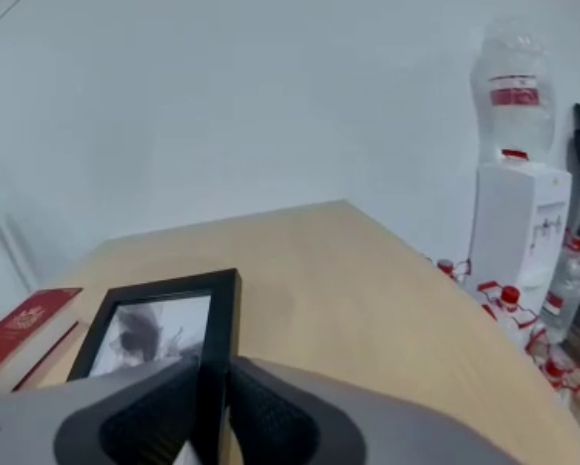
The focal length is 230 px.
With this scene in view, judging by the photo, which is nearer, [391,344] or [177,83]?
[391,344]

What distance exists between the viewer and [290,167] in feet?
2.744

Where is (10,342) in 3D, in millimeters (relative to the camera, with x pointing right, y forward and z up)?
(-417, 164, -176)

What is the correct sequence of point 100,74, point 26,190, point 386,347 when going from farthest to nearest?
point 26,190
point 100,74
point 386,347

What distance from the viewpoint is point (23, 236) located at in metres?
0.745

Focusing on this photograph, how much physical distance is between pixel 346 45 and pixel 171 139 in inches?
27.96

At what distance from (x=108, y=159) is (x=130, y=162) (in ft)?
0.346

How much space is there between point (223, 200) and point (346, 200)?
452 millimetres

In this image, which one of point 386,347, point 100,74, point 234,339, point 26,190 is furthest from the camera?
point 26,190

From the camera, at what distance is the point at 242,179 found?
0.830 meters

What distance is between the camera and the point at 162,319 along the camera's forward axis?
118 millimetres

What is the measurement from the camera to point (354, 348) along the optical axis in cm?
25.5

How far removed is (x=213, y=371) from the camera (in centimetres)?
9.9

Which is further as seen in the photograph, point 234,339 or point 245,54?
point 245,54

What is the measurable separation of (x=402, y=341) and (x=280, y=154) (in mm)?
704

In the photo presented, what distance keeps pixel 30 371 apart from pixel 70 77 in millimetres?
1097

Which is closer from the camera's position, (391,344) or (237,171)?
(391,344)

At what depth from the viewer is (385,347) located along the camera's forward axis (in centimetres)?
25.4

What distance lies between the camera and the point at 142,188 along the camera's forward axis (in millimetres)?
787

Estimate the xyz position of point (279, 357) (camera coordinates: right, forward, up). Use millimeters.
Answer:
(-6, 248, -142)

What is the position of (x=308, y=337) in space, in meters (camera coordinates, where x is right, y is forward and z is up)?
(0.027, 0.276, -0.127)

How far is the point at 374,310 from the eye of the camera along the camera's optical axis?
31.6cm

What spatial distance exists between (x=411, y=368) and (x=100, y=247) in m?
1.053
